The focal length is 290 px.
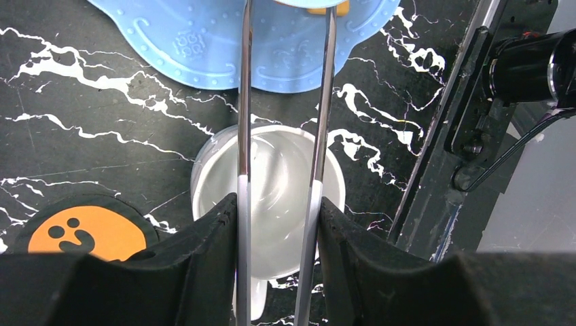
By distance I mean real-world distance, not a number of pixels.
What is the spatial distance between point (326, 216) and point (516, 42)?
0.31 meters

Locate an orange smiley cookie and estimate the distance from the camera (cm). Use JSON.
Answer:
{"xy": [84, 230], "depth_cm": 21.1}

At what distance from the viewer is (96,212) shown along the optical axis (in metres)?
0.21

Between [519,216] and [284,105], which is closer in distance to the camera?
[284,105]

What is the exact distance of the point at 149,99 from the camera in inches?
8.36

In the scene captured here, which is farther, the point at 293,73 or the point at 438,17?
the point at 438,17

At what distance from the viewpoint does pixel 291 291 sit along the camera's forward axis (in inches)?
10.95

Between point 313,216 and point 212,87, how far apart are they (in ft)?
0.41

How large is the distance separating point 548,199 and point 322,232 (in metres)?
0.42

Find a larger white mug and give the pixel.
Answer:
(279,170)

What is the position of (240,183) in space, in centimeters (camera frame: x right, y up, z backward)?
(-1.8, -0.7, -12.8)

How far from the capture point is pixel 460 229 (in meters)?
0.34

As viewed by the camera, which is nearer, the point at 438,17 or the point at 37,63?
the point at 37,63

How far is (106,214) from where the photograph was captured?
0.21 m

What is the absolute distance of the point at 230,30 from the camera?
0.713 feet

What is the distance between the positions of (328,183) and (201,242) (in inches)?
4.12

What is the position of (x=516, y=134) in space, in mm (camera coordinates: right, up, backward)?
(272, 36, -337)

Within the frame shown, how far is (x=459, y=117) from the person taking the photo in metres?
0.30

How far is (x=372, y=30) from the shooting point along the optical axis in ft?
0.78
